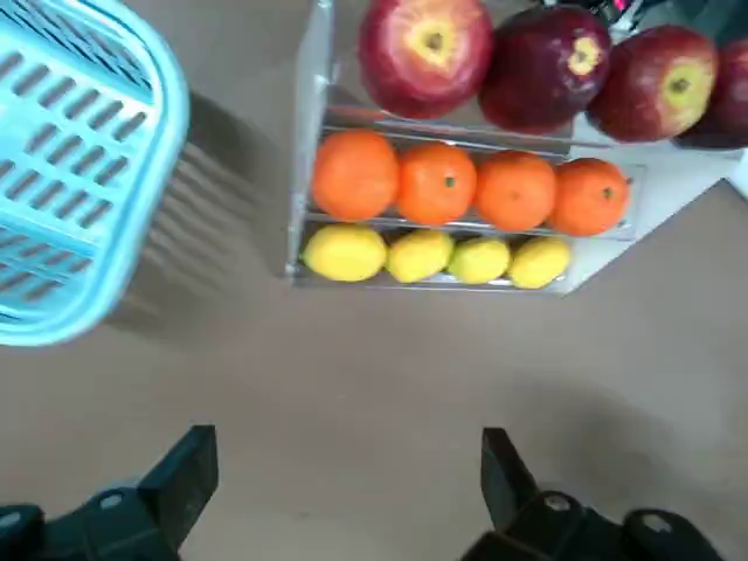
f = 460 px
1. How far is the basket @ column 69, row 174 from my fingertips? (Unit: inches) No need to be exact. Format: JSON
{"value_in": 17}
